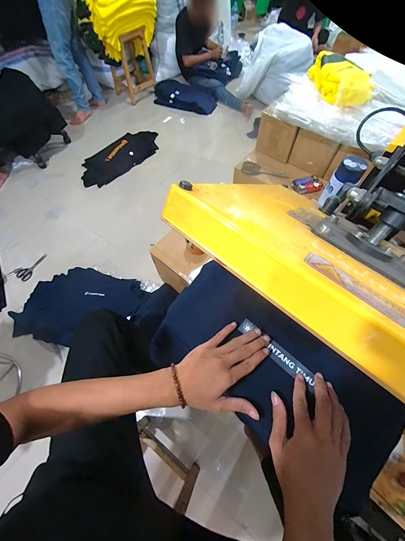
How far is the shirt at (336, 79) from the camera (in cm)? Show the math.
Opposite edges: (314, 61), (369, 100)
Actual span parallel to the image plane ≈ 21.7 cm
Apparent span = √((369 - 314)² + (100 - 61)²) = 67 px
Focal length ≈ 220 px
Distance = focal length · actual span / apparent span = 220 · 21.7 / 67 = 71.3 cm
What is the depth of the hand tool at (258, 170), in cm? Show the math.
Opposite edges: (241, 165), (288, 178)
Actual span parallel to the image plane ≈ 19.3 cm
Apparent span = √((288 - 241)² + (178 - 165)²) = 49 px
Distance = focal length · actual span / apparent span = 220 · 19.3 / 49 = 86.7 cm
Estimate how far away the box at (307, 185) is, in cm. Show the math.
Opposite edges: (292, 188), (321, 182)
Actual span parallel to the image plane ≈ 11.3 cm
Apparent span = √((321 - 292)² + (188 - 182)²) = 30 px
Distance = focal length · actual span / apparent span = 220 · 11.3 / 30 = 82.9 cm
